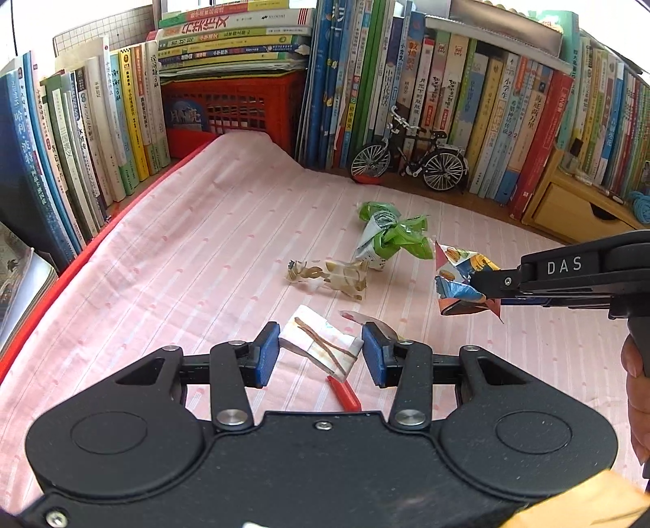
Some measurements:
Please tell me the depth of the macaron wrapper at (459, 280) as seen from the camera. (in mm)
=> 195 millimetres
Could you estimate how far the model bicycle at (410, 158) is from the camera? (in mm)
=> 410 millimetres
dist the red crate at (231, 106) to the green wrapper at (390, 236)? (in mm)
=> 308 millimetres
